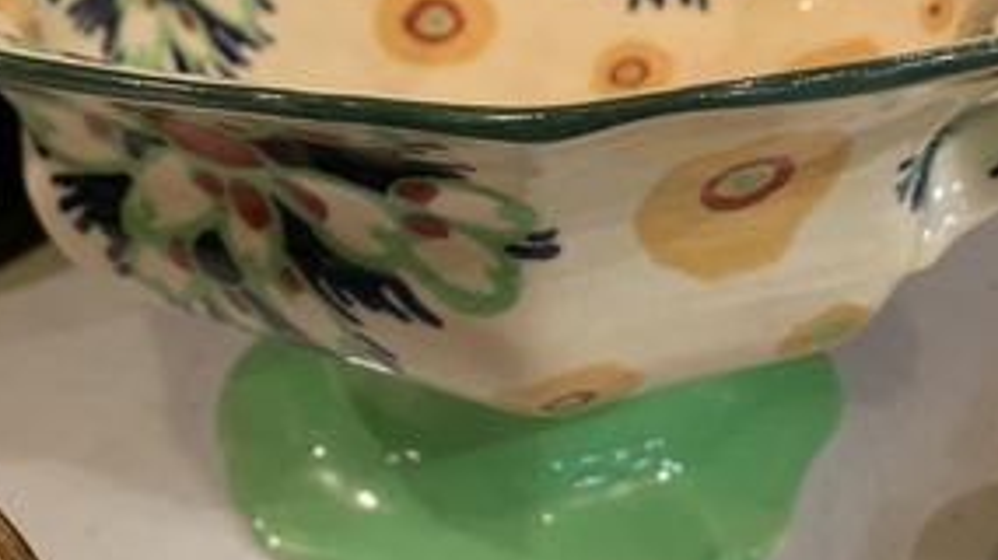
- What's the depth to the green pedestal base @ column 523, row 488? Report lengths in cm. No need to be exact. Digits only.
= 38
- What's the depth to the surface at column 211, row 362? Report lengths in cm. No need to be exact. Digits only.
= 43
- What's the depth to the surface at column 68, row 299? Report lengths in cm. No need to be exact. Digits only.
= 44
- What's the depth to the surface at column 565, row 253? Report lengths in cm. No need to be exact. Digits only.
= 30
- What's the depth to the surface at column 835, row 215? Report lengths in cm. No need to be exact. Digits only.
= 32
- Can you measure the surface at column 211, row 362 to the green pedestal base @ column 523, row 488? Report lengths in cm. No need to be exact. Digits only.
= 8
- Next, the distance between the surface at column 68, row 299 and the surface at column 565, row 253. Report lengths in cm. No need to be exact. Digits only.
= 17
